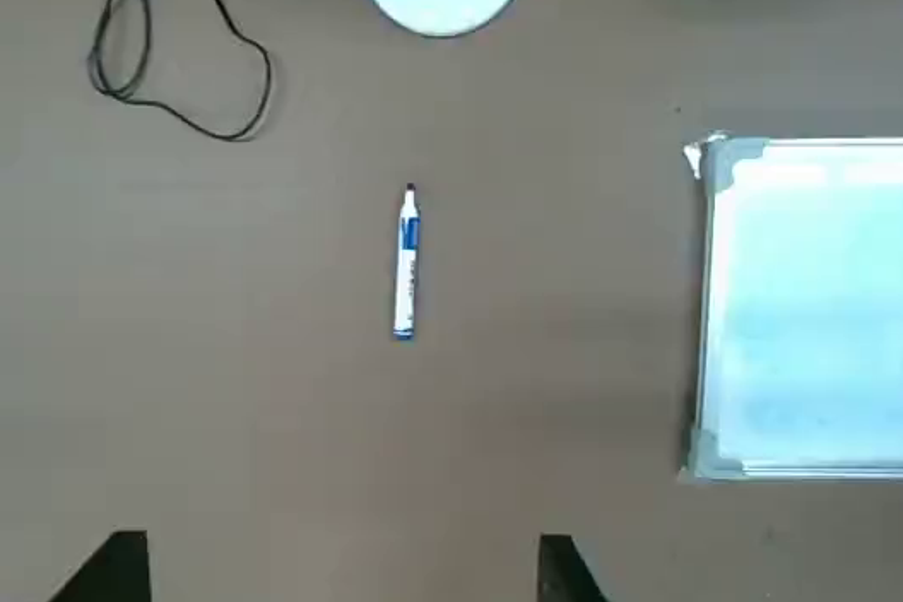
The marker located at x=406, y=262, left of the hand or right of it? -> right
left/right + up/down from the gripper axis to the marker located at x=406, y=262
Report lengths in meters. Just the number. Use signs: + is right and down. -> [0.022, -0.054]
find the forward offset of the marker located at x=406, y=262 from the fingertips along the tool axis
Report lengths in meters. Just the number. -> 0.443
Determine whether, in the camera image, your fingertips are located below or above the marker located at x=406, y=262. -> below
